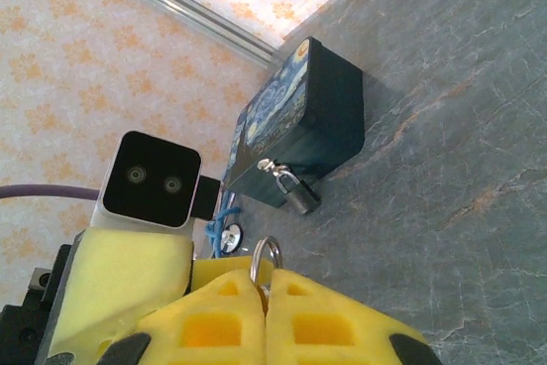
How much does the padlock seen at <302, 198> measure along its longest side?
Looks like 5.9 cm.

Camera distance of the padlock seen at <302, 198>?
Around 41.1 cm.

